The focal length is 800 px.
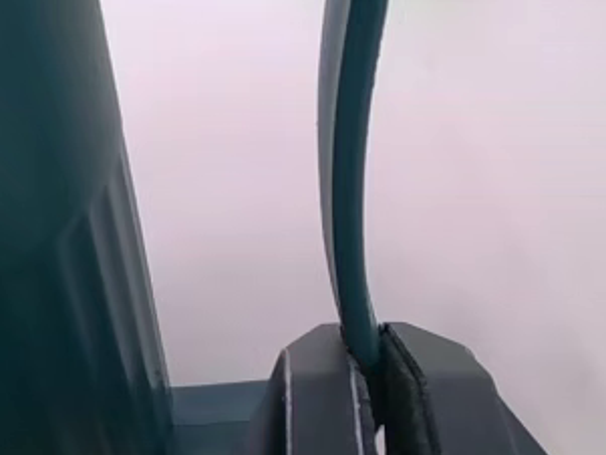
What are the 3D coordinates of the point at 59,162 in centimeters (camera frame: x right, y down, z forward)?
(-2.3, -0.6, 7.5)

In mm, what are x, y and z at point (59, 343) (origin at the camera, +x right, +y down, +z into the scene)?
(-24, 11, 77)

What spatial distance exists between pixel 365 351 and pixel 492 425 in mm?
19

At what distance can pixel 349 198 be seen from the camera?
81mm

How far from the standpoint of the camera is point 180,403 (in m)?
0.106

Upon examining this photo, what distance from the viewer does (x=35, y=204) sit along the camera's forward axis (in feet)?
0.238

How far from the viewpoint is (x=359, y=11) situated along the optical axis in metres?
0.073

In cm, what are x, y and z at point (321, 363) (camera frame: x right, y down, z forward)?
(0.2, 1.4, 8.2)

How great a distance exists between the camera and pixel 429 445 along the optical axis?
0.225 feet

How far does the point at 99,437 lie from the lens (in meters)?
0.085

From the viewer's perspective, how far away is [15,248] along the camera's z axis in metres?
0.071

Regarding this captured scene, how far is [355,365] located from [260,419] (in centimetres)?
1.4

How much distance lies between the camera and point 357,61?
75mm

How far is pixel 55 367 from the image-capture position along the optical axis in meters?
0.077
